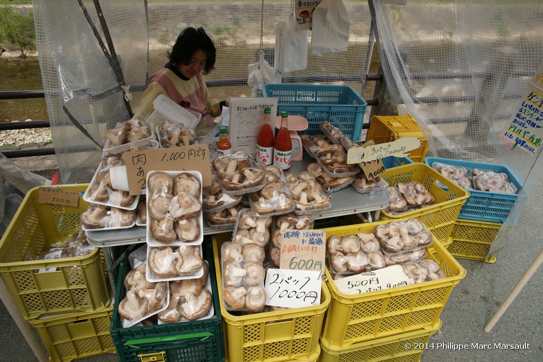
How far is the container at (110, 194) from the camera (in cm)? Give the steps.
Endpoints: (88, 184), (135, 208)
Physical size ≈ 20.2 cm
Size in the image = sqrt((135 - 88)^2 + (208 - 184)^2) = 53 px
Focal length ≈ 360 px
Depth = focal length * physical size / size in the image = 360 * 20.2 / 53 = 137.2 cm
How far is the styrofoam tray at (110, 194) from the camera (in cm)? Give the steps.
Endpoints: (88, 184), (135, 209)
Physical size ≈ 20.1 cm
Size in the image = sqrt((135 - 88)^2 + (209 - 184)^2) = 53 px
Depth = focal length * physical size / size in the image = 360 * 20.1 / 53 = 136.5 cm
